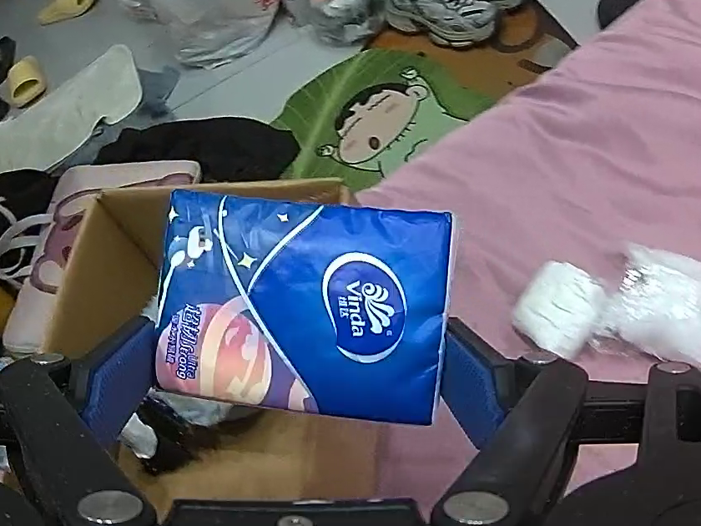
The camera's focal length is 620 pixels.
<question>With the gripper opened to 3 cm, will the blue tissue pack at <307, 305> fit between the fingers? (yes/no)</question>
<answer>No.</answer>
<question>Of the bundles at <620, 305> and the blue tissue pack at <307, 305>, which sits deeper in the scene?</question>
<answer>The bundles.</answer>
